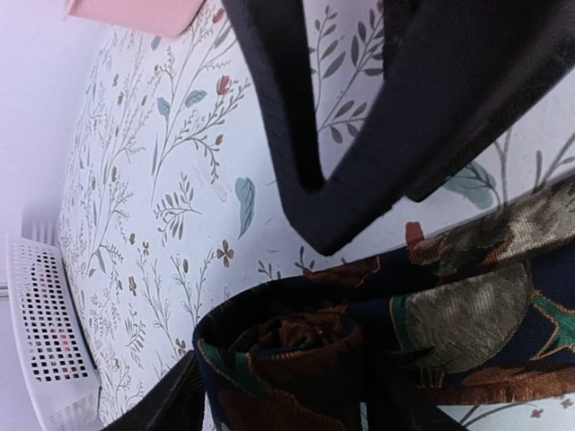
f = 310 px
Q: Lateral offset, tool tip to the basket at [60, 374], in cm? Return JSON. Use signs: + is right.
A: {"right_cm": -28.8}
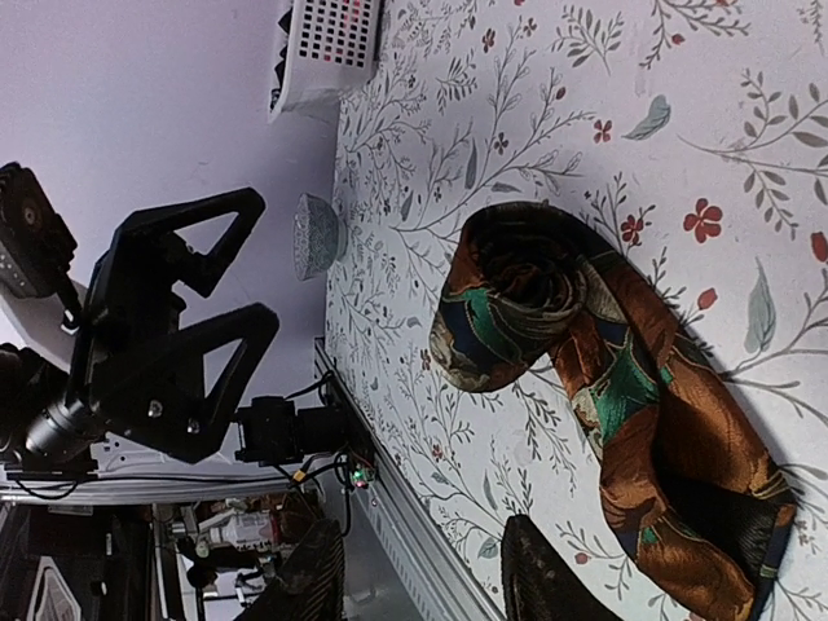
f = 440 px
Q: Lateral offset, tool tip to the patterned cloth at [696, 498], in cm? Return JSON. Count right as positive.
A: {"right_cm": 10.2}
